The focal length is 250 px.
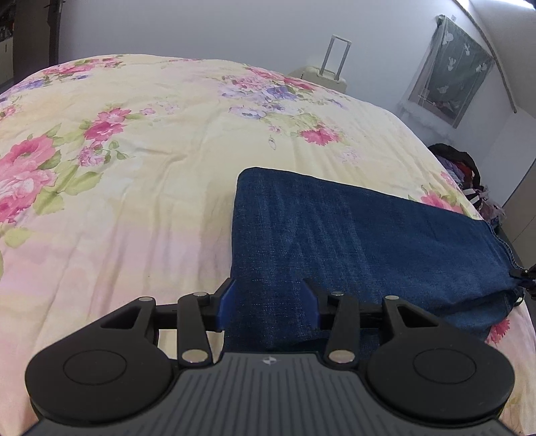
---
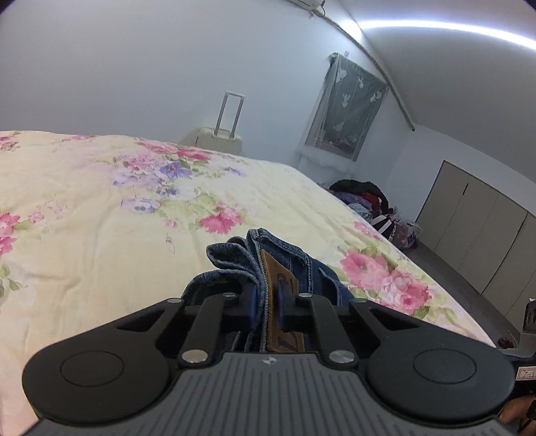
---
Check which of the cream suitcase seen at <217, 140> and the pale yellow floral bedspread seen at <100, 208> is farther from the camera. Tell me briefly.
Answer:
Farther: the cream suitcase
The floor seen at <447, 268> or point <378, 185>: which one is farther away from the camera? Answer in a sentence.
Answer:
That's point <378, 185>.
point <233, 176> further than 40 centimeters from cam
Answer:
yes
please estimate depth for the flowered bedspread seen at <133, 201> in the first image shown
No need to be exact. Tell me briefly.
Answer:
Somewhere near 27 centimeters.
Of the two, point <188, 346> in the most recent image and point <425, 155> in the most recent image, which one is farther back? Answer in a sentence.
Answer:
Point <425, 155> in the most recent image is deeper.
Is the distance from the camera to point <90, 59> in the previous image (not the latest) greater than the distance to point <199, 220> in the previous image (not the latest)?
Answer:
yes
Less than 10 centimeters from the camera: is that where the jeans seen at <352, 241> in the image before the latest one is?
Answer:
no
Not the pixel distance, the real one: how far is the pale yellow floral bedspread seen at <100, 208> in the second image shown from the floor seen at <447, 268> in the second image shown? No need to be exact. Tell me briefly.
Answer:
Estimated: 303 centimeters.
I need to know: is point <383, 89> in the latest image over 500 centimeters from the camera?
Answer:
no
